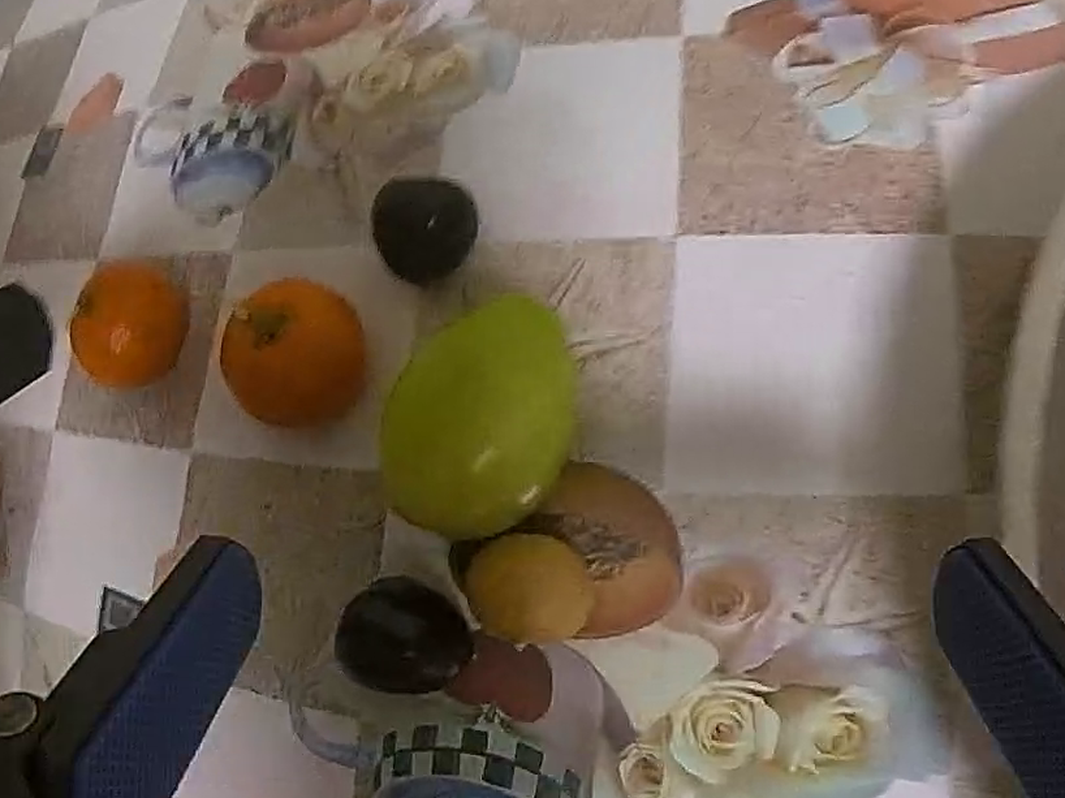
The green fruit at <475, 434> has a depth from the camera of fifteen centimetres.
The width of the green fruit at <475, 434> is four centimetres.
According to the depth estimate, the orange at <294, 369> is seventeen centimetres from the camera.
